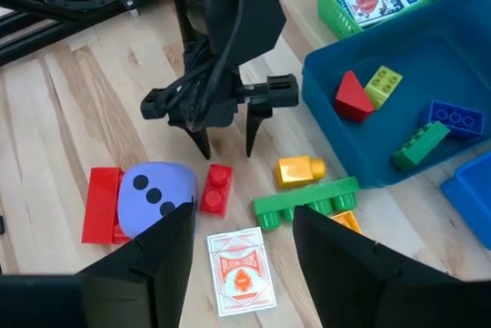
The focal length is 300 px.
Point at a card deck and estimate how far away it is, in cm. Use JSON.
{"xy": [241, 276], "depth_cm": 34.2}
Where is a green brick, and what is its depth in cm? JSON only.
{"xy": [431, 133], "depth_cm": 36.0}
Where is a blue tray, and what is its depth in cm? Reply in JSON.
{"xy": [441, 45], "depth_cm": 43.1}
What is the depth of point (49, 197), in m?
0.405
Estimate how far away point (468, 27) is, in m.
0.404
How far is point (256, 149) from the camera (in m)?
0.406
